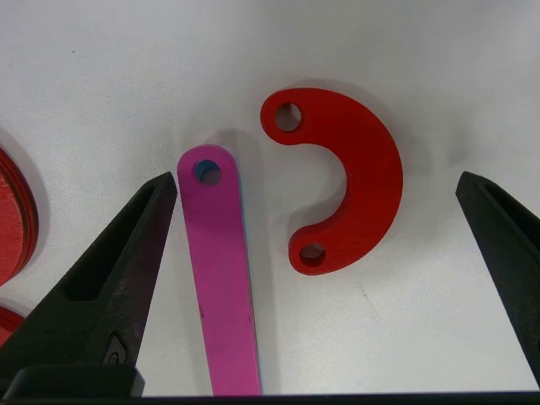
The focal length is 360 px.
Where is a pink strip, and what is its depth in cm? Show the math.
Position in the image: (219, 264)
Opposite edges: (193, 274), (248, 267)
Apparent span = √((248 − 193)² + (274 − 267)²) = 55 px
Physical span ≈ 2.0 cm
Distance = focal length × physical span / apparent span = 360 × 2.0 / 55 = 13.1 cm
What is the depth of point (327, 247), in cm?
13.2
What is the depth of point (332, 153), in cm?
12.9
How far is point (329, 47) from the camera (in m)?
0.118
